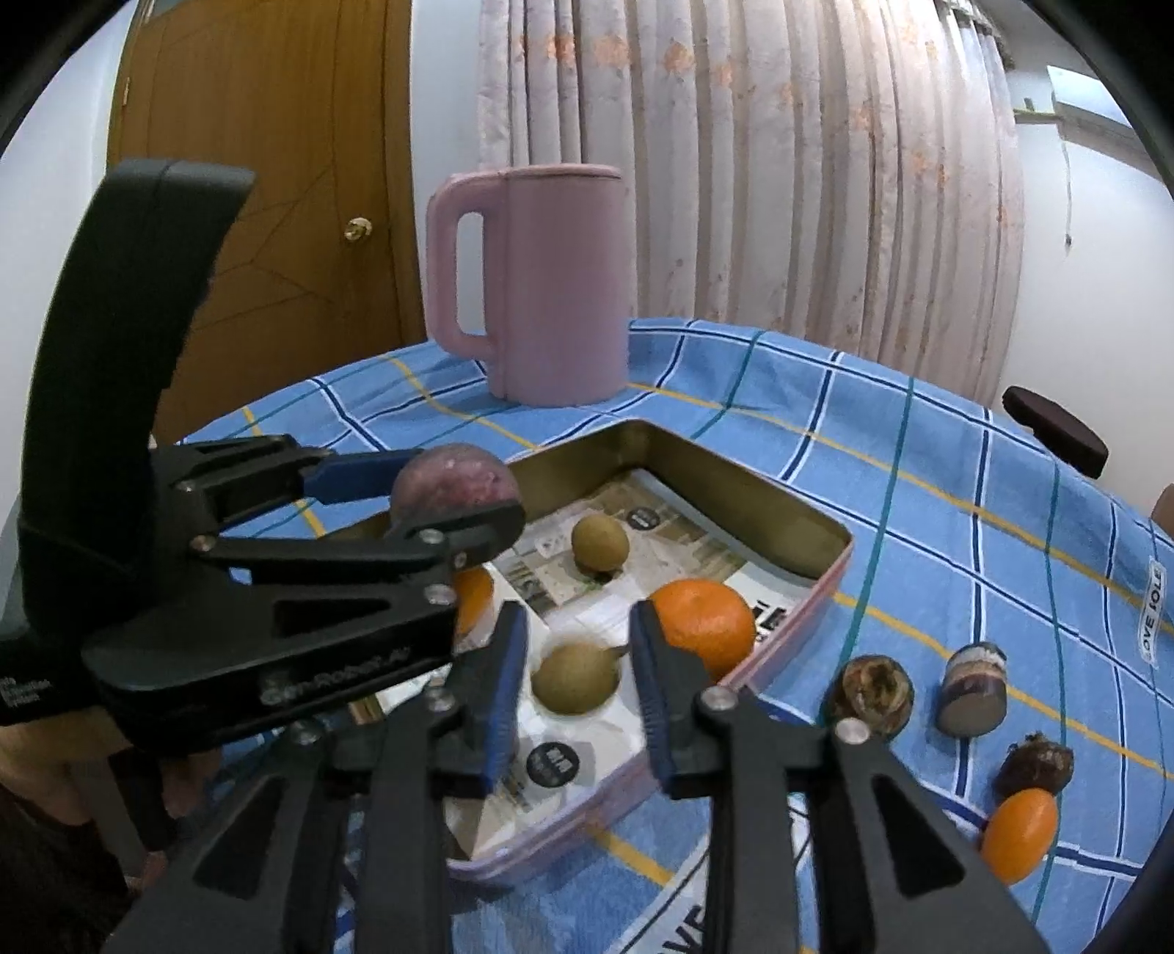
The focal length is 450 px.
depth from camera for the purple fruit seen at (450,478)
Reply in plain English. The purple fruit seen at (450,478) sits about 6.0 inches away.
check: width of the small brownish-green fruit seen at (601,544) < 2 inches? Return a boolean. True
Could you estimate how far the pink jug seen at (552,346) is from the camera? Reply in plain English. I'd say 14.5 inches.
